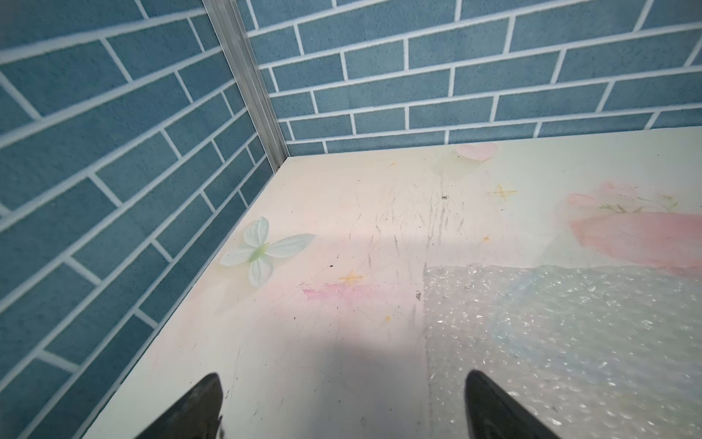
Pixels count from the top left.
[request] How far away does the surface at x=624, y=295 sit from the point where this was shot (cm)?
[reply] 17.5 cm.
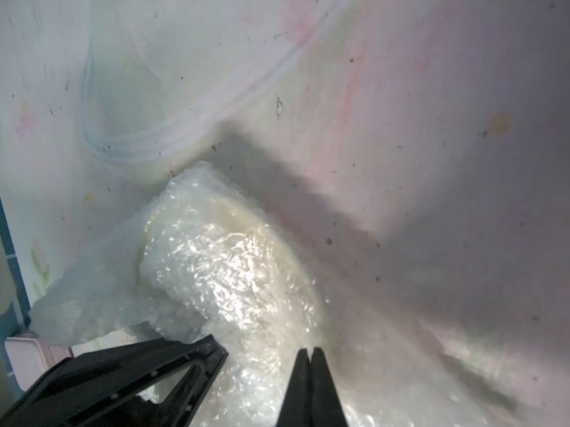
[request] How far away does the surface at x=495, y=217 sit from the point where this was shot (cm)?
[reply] 7.7 cm.
